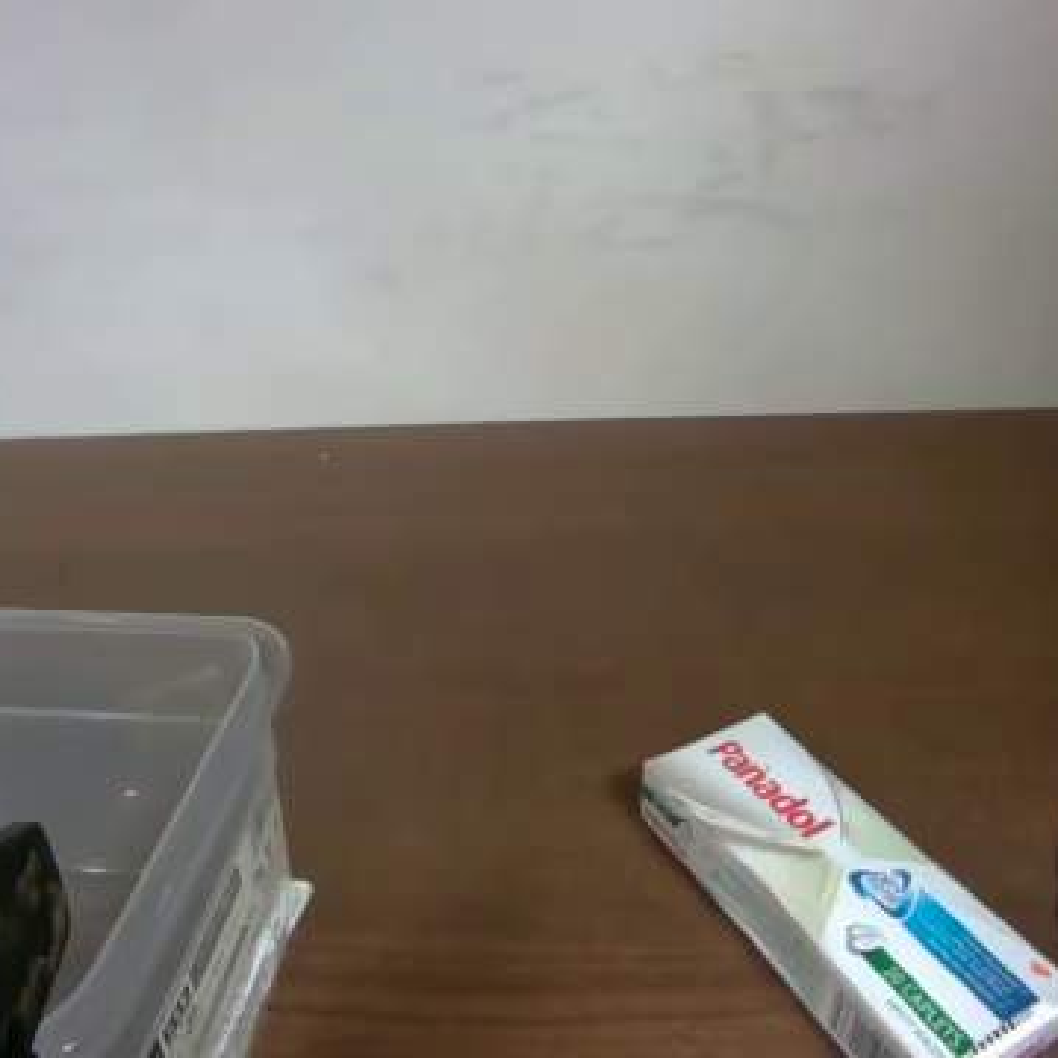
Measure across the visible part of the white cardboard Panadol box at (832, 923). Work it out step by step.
True size ≈ 5.1 cm
Opposite edges: (785, 978), (905, 840)
Size in the image = √((905 − 785)² + (978 − 840)²) = 183 px
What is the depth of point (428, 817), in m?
0.331
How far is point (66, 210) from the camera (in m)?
0.565
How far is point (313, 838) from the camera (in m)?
0.324
